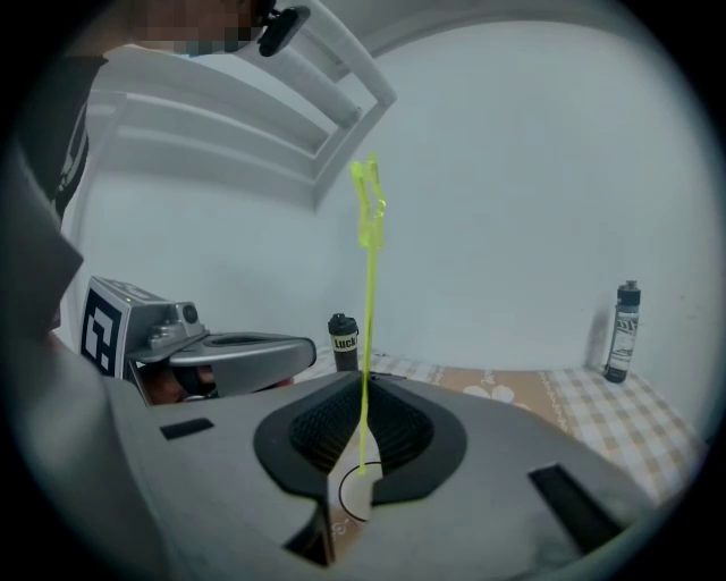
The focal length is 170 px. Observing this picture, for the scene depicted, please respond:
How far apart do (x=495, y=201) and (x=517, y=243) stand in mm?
143

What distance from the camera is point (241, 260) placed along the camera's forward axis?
56.5 cm

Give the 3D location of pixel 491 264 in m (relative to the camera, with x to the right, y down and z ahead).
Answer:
(0.380, -0.070, 0.437)

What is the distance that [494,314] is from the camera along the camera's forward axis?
0.440 m

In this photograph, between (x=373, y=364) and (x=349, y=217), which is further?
(x=349, y=217)

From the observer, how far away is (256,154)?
587 mm

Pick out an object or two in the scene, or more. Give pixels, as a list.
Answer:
- thin yellow-green star stick (366, 340)

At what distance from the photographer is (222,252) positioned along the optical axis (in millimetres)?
510

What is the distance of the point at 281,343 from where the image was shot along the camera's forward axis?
4.37 inches

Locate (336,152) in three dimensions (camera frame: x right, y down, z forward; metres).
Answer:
(-0.144, -0.708, 0.748)

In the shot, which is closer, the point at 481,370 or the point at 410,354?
the point at 481,370

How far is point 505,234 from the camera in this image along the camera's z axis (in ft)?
1.331

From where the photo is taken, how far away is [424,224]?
0.544 m

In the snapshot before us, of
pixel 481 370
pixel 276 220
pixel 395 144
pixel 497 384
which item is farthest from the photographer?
pixel 276 220

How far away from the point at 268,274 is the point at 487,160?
35.50 inches

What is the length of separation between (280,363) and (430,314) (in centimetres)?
53.3

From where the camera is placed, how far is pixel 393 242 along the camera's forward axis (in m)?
0.616

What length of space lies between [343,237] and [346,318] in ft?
1.313
